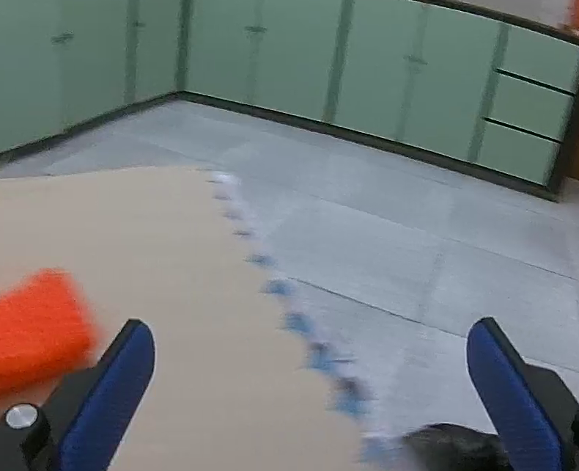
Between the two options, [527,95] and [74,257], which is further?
[527,95]

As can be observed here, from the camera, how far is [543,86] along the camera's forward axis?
65.77 inches

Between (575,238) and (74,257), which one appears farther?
(575,238)

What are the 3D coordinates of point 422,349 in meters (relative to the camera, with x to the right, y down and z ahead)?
(0.311, 0.272, 1.011)

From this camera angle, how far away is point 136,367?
0.10 m

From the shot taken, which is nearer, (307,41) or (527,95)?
(527,95)

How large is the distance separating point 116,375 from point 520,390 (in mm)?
87

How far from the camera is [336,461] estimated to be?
21.1cm

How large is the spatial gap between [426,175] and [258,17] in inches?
45.65

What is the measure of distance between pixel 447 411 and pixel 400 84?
5.082ft

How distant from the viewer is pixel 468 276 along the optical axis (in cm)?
129.1

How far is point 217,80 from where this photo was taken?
2370 mm

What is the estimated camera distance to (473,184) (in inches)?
75.67

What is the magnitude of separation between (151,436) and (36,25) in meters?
1.80

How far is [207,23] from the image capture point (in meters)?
2.24

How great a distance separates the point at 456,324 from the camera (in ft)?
3.59

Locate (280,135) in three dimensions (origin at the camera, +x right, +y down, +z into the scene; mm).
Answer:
(-47, -490, 2180)
